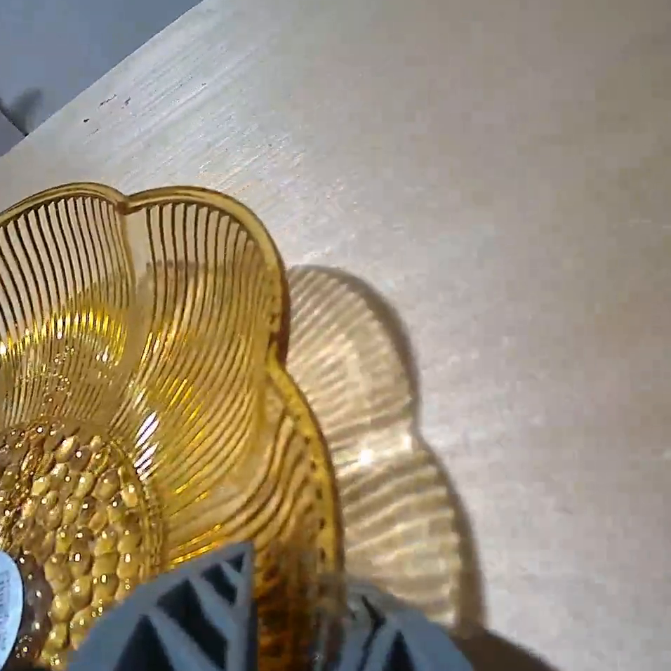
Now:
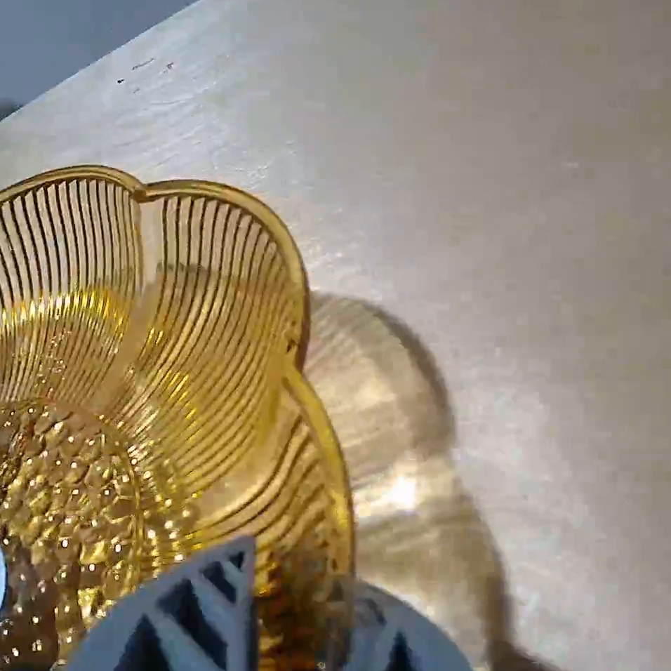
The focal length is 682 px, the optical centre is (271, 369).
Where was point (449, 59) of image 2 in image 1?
[384, 70]
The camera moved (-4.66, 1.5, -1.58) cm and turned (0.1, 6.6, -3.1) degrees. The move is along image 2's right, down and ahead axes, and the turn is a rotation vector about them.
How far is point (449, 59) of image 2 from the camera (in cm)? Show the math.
Match in image 1: (384, 70)
Lens distortion: too large to triangulate
Depth by eye ~ 23.6 cm
